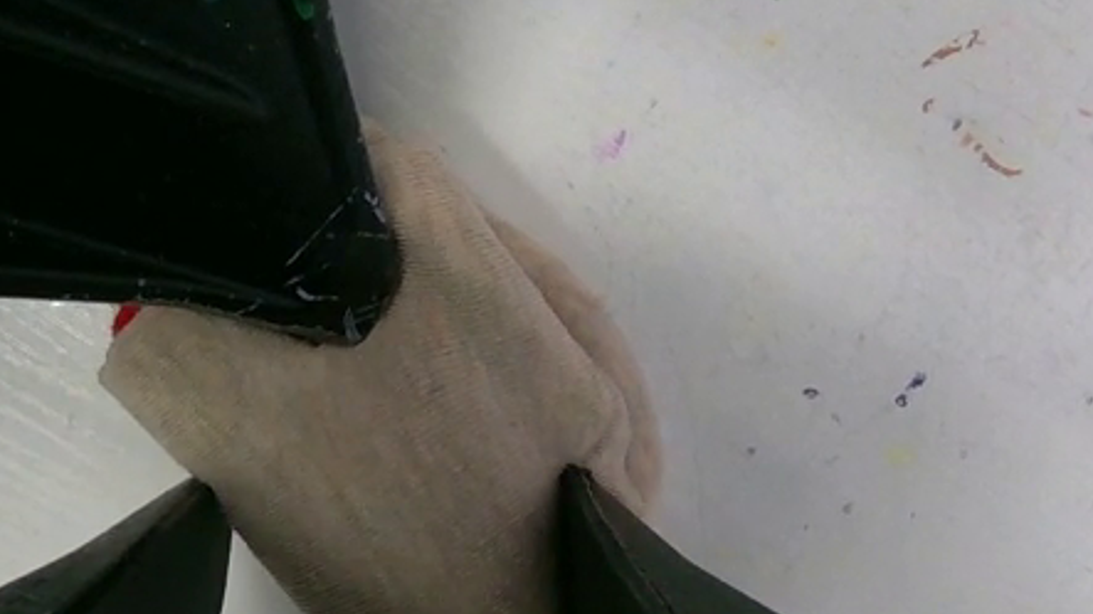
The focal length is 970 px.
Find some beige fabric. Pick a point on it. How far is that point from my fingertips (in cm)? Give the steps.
Where the fingertips would meet: at (390, 499), depth ≈ 14.9 cm
Beige fabric: at (386, 469), depth ≈ 13.2 cm
Ahead = object depth − fingertip depth = 13.2 − 14.9 = -1.7 cm
Right of the fingertips ≈ 0.0 cm
Down from the fingertips ≈ -0.6 cm
Straight-line distance = √(ahead² + right² + down²) = √((-1.7)² + 0.0² + (-0.6)²) = 1.8 cm
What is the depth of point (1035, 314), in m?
0.152
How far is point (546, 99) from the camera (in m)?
0.143
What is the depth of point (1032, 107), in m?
0.143
